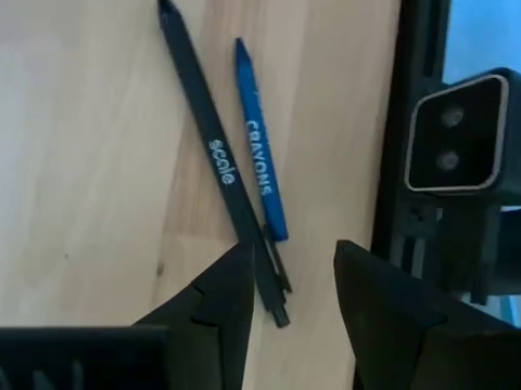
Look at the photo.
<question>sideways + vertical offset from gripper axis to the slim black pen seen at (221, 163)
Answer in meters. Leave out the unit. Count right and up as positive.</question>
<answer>(-0.026, 0.021)</answer>
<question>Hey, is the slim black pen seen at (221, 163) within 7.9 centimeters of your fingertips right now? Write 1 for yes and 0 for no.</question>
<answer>1</answer>
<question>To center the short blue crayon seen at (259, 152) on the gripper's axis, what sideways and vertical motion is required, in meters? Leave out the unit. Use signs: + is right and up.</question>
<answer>(-0.011, 0.023)</answer>
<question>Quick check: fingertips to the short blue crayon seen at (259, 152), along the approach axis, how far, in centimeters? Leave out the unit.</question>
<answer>4.8</answer>
